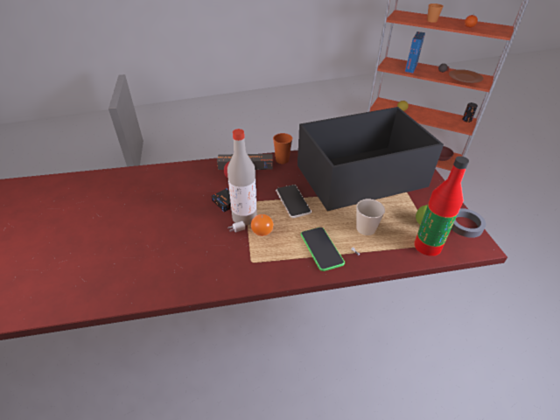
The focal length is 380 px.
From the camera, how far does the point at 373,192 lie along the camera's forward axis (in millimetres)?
1215

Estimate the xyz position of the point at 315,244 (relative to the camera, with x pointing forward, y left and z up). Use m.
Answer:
(1.085, -0.101, -0.099)

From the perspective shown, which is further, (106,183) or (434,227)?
(106,183)

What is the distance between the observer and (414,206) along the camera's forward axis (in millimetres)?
1220

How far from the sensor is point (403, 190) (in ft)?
4.139

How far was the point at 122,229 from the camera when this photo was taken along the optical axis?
1134 mm

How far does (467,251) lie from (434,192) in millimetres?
243

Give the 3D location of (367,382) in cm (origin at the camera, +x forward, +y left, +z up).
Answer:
(165.1, -37.8, -75.1)

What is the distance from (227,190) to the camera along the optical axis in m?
1.238

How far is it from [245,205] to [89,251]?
45.6 centimetres

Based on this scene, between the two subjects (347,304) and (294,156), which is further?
(347,304)

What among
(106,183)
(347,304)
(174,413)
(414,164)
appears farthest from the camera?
(347,304)

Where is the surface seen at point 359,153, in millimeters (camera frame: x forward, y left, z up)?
(1435, -299, 213)

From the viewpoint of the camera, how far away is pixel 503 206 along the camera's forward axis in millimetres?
2512

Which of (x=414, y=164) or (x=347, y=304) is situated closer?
(x=414, y=164)

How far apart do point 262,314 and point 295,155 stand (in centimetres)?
87.6

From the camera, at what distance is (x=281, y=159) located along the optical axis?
1.372 m

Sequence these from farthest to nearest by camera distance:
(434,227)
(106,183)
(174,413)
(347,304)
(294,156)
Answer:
(347,304), (174,413), (294,156), (106,183), (434,227)

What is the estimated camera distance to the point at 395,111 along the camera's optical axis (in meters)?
1.361

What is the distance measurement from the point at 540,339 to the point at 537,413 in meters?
0.372

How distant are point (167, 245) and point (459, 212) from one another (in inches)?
34.87

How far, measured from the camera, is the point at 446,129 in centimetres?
261.9

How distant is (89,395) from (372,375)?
121.2 cm
